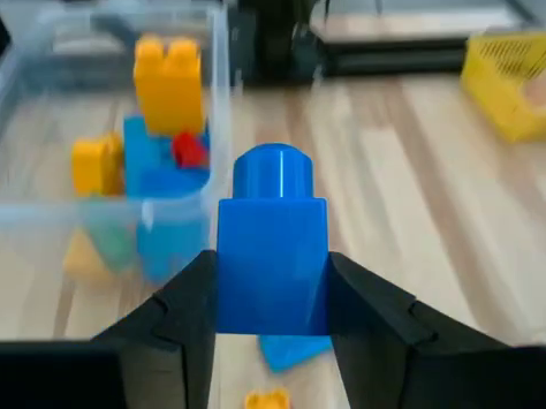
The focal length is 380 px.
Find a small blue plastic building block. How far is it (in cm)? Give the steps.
Location: (271, 250)
Endpoints: (271, 333), (274, 144)
Span in the image = √((274 - 271)² + (333 - 144)²) = 189 px
True span ≈ 5.4 cm
Depth = focal length × true span / span in the image = 380 × 5.4 / 189 = 10.9 cm
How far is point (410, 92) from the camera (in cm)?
50.7
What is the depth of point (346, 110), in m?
0.49
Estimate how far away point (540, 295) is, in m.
0.33
